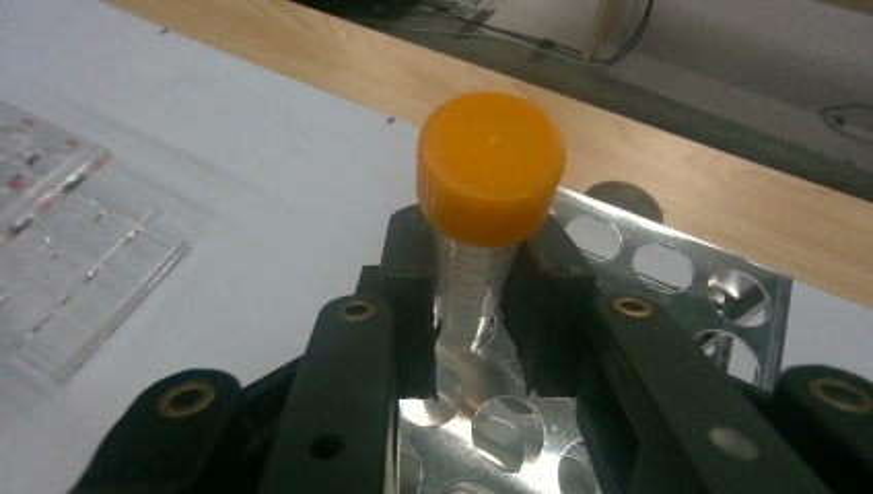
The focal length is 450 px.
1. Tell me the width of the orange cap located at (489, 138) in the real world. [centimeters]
~1.8 centimeters
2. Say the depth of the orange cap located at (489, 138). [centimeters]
~5.7 centimeters
